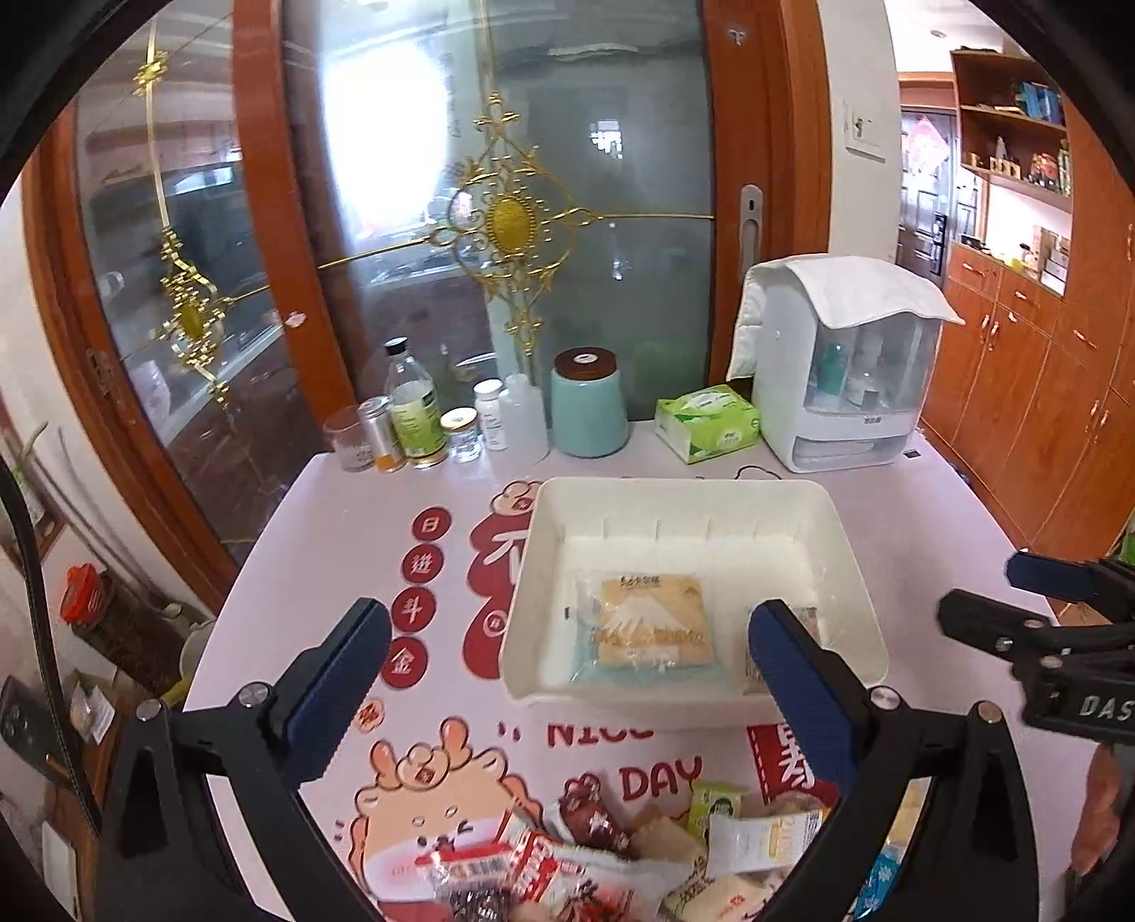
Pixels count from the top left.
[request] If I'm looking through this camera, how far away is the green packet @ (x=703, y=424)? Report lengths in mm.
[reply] 575 millimeters.
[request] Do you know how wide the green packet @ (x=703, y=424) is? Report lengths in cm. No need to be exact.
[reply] 10 centimeters.
